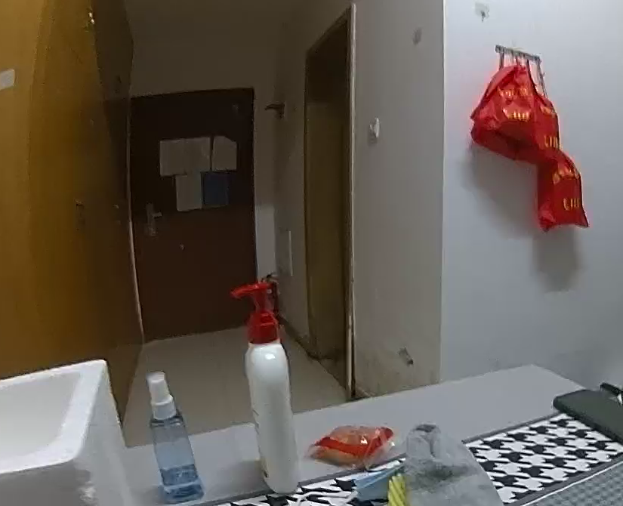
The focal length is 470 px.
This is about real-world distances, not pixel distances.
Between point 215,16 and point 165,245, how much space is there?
1.917m

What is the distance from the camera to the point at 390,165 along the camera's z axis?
1.811m

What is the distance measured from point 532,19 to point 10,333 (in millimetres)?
2052

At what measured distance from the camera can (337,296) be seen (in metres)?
3.012

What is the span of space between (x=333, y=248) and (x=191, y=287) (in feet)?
4.862

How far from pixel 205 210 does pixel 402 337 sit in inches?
98.98

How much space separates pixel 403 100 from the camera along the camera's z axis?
168.7cm

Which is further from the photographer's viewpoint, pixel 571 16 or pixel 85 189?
pixel 85 189

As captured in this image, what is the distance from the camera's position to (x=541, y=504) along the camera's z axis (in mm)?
339

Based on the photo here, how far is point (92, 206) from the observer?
2214 mm

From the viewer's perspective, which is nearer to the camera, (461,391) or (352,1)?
(461,391)

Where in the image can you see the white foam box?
(6, 481)

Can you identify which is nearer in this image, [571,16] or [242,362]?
[571,16]

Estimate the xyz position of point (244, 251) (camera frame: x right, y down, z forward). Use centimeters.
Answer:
(-57.2, -3.1, 396.4)

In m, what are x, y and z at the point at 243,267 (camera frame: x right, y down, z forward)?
(-0.580, 0.110, 3.970)

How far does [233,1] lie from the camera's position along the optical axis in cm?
309.7

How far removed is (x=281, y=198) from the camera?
3669 mm

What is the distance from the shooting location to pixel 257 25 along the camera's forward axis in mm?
3659
